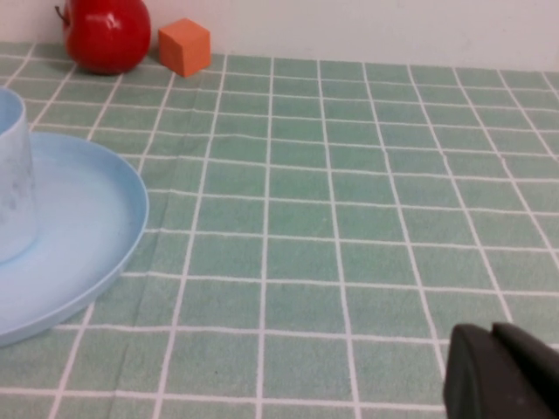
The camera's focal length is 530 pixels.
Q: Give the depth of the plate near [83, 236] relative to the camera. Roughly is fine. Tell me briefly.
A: The plate near [83, 236] is at a depth of 0.34 metres.
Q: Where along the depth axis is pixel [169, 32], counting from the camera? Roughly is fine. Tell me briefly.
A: Pixel [169, 32] has a depth from the camera of 0.53 metres.
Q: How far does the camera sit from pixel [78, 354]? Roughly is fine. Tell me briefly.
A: The depth of pixel [78, 354] is 0.28 metres.
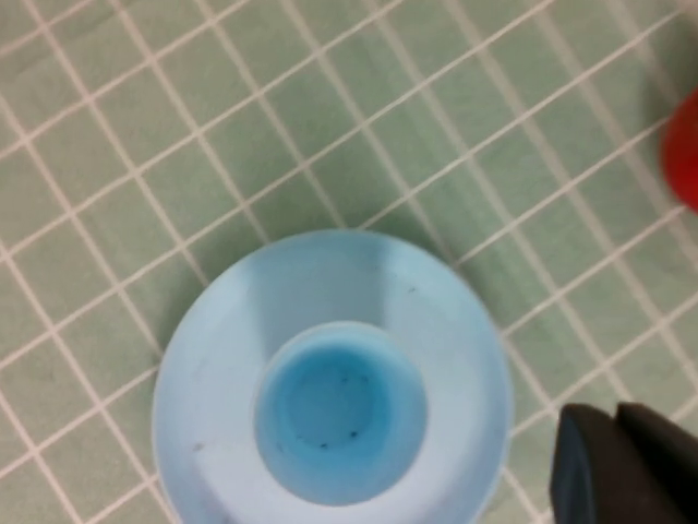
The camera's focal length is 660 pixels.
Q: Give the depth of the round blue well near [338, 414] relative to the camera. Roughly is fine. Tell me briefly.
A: The round blue well near [338, 414] is at a depth of 0.37 metres.
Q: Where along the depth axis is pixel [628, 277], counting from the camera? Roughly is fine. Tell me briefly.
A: Pixel [628, 277] has a depth from the camera of 0.40 metres.
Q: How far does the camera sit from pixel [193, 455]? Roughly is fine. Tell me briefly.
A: The depth of pixel [193, 455] is 0.36 metres.
